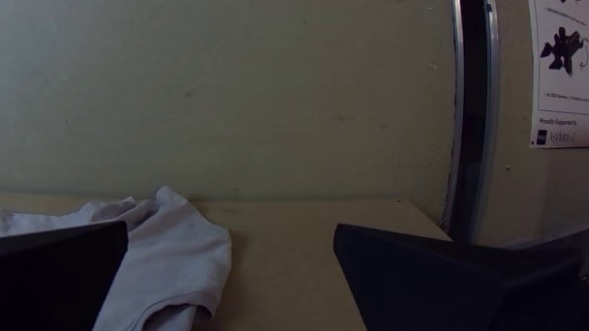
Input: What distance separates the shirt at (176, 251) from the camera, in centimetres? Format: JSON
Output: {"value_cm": 37.1}
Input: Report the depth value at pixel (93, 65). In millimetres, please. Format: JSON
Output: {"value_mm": 500}
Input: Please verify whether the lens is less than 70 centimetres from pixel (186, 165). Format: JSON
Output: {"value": true}
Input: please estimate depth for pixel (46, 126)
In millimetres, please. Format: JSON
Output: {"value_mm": 516}
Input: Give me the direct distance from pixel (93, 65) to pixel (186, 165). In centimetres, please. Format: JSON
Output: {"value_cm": 25.6}
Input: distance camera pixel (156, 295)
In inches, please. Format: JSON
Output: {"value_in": 11.1}
